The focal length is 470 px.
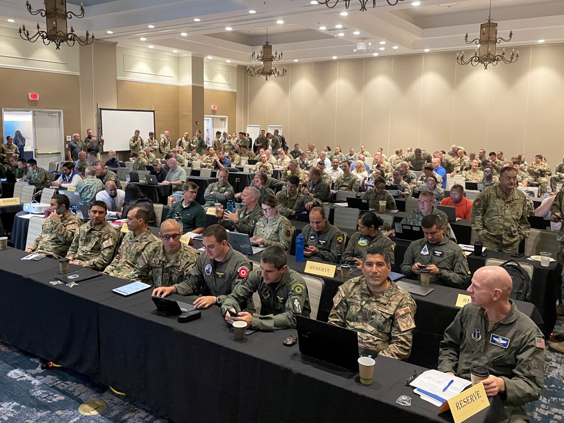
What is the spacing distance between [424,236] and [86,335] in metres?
3.08

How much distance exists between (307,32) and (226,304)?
16.4 m

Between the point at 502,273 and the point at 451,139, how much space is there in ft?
51.3

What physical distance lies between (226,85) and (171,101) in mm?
3215

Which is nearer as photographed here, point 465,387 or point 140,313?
point 465,387

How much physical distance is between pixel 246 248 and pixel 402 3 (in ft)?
26.1

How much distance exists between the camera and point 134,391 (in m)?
3.04

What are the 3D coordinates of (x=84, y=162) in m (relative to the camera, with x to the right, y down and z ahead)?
(-4.30, -1.07, 10.17)

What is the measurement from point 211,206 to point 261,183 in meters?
1.07

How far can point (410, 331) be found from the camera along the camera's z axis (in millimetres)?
2842

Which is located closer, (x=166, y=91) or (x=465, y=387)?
(x=465, y=387)

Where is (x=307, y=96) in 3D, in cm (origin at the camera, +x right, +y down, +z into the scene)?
(109, -493, 2015)

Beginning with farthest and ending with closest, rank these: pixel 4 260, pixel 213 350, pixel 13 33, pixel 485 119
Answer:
1. pixel 485 119
2. pixel 13 33
3. pixel 4 260
4. pixel 213 350

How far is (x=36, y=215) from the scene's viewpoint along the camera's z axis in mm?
6317

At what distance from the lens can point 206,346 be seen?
8.70 feet

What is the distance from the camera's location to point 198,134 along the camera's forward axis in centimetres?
1799

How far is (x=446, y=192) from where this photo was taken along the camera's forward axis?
8.96m

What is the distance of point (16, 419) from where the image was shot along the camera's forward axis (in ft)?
10.2

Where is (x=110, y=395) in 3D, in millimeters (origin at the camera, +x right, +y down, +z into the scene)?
(-1237, 1333, 3379)

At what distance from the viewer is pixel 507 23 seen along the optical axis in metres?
13.2

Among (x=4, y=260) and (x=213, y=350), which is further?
(x=4, y=260)

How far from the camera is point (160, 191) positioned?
9.73 m

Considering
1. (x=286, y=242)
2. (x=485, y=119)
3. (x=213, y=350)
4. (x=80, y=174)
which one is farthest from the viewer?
(x=485, y=119)
